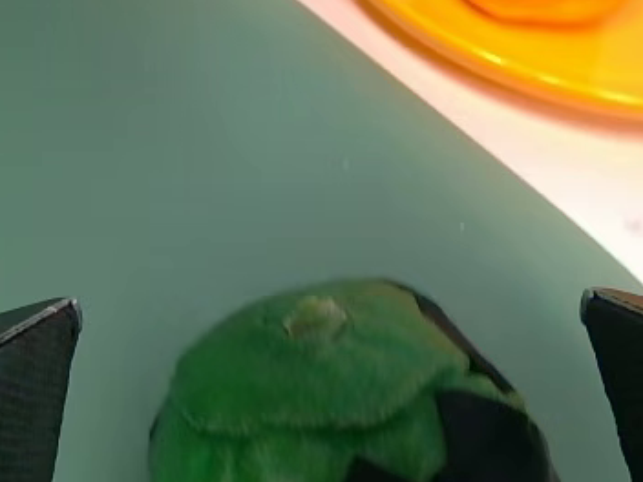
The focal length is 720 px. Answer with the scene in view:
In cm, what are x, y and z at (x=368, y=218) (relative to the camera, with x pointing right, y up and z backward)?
(1.2, 0.6, -18.7)

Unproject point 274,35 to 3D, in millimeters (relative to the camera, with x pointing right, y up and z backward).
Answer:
(-15, 64, -226)

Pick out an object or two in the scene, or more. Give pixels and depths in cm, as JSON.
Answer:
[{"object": "fruit", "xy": [347, 468], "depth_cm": 9.3}]

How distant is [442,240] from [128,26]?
11.5 centimetres

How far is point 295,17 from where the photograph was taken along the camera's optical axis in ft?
0.76

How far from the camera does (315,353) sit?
101 mm

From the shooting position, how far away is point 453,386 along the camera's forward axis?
100mm

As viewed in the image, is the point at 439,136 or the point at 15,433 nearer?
the point at 15,433

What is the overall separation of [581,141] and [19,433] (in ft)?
0.61

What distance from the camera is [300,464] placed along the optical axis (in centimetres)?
9.2

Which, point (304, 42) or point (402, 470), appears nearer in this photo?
point (402, 470)

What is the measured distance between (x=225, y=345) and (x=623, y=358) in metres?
0.05

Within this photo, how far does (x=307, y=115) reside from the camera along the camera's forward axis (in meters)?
0.21

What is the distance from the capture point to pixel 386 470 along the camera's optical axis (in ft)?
0.30

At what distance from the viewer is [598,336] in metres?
0.10

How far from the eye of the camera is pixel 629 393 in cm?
9.3

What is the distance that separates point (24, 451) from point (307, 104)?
149 millimetres

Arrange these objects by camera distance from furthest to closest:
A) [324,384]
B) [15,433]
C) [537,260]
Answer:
[537,260]
[324,384]
[15,433]
